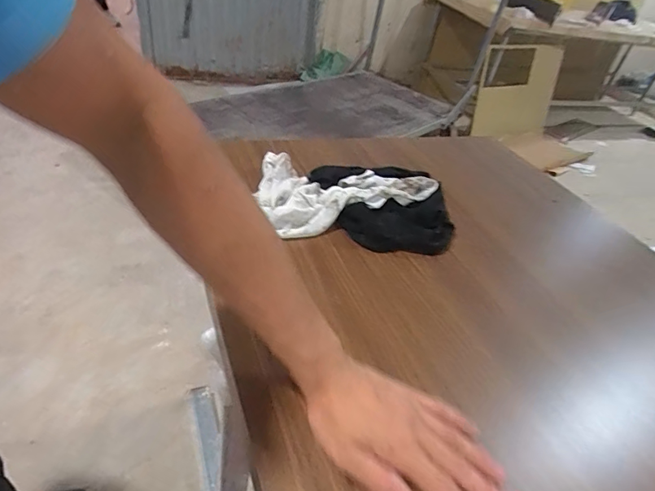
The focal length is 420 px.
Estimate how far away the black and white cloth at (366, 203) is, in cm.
64.6
